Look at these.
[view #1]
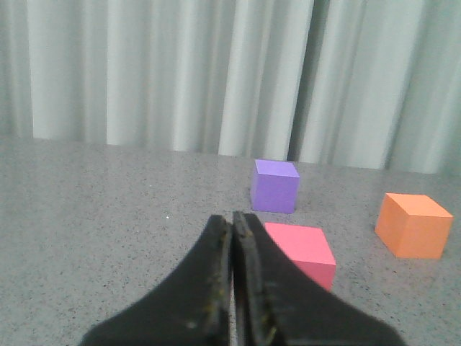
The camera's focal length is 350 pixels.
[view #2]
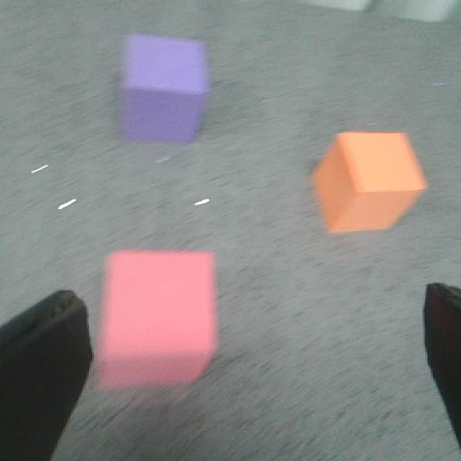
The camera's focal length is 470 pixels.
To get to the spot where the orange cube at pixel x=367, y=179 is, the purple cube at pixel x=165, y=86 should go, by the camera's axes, 15.5 centimeters to the right, 7.1 centimeters down and 0.1 centimeters forward.
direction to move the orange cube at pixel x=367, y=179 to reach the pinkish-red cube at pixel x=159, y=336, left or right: left
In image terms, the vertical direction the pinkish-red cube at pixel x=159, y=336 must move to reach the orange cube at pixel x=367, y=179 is up.
